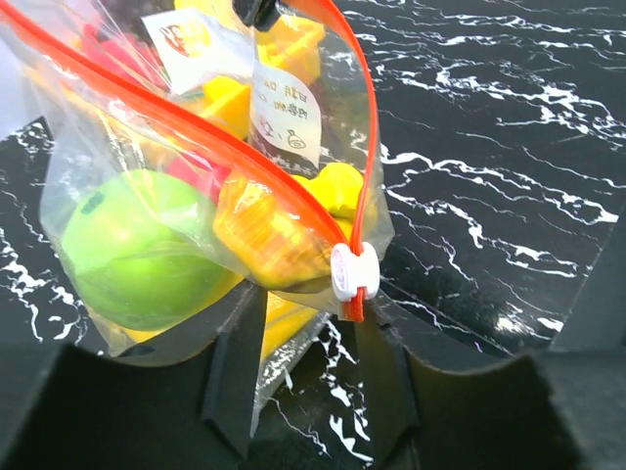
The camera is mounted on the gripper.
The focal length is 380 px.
How far from the camera would you say the surface at (562, 334) is? (in cm) roughly 24.1 centimetres
From the camera's point of view, is the surface at (418, 214) more than 17 centimetres away? yes
From the camera's point of view, how much farther is the surface at (262, 269) than the surface at (588, 384)? (in cm) roughly 10.1 centimetres
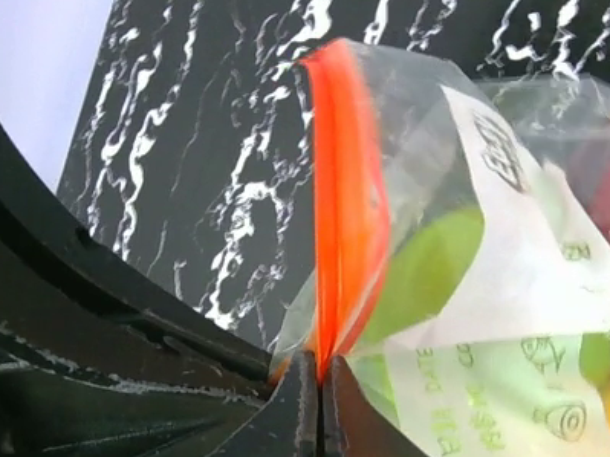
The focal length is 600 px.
How far from the camera would you say the surface at (225, 226) is? (in cm) roughly 50.3 centimetres
From the camera's point of view, is the surface at (285, 283) more than 100 centimetres away? no
